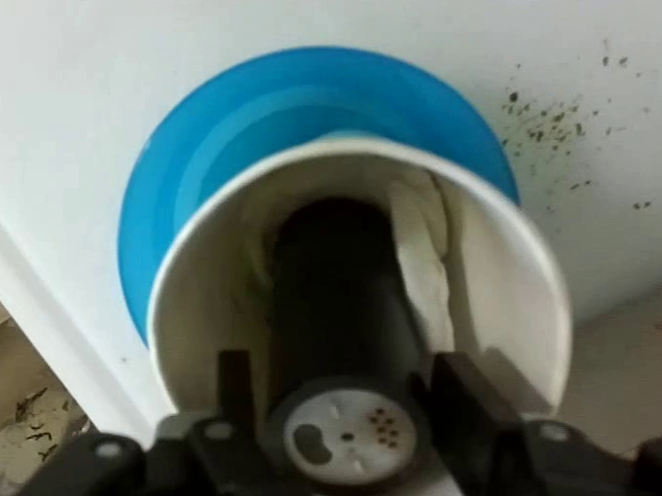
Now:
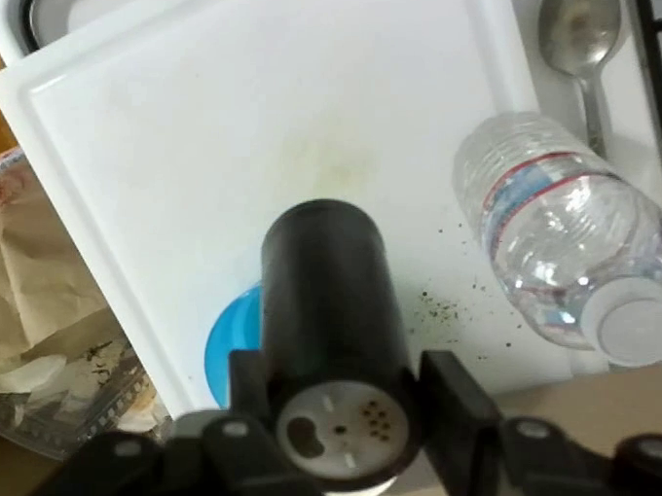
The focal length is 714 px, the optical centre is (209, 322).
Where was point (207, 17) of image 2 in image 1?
out of view
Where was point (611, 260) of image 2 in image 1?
out of view
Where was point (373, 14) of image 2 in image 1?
out of view
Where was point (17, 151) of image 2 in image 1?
out of view
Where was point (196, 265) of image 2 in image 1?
[91, 137]
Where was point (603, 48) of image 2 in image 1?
out of view
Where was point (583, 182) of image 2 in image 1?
out of view
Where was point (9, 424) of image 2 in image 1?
out of view
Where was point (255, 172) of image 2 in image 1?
out of view
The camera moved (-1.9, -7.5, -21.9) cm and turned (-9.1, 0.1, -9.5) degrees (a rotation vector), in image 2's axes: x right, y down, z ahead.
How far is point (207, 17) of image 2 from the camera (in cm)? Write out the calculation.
Same point in image 1: out of view, so can't triangulate
Depth: about 39.5 cm
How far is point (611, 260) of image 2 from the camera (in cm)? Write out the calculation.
Same point in image 1: out of view, so can't triangulate
Depth: about 25.0 cm
